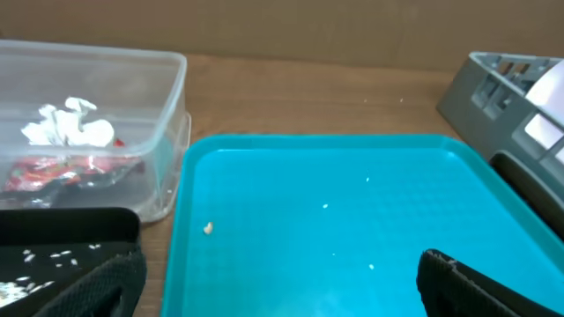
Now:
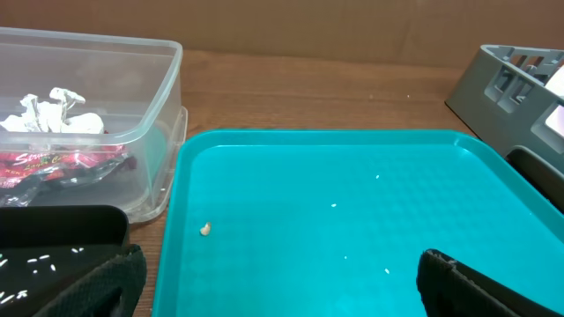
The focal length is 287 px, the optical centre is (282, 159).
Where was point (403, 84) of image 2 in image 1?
[396, 89]
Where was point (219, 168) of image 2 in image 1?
[221, 171]
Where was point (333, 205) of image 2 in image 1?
[325, 206]
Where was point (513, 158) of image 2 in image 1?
[495, 162]
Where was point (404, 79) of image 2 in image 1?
[398, 83]
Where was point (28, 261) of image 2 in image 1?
[51, 256]
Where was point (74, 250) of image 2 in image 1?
[91, 246]
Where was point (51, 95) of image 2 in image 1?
[67, 104]
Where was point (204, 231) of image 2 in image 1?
[206, 229]
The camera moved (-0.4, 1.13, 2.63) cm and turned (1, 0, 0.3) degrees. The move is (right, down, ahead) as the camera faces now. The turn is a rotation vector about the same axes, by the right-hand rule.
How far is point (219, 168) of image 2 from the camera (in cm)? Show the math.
In image 1: (221, 171)
Lens distortion: small
Without the rotation = (221, 171) rotated by (-1, 0, -0.3) degrees = (221, 176)
Parallax in y = 176 − 168 = 8 px, too small to triangulate
Estimated depth ≈ 32.4 cm
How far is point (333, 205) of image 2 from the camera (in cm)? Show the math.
In image 1: (325, 206)
Lens distortion: small
Without the rotation = (325, 206) rotated by (-1, 0, -0.3) degrees = (325, 211)
Parallax in x = 325 − 333 = -8 px, too small to triangulate
Estimated depth ≈ 30.3 cm
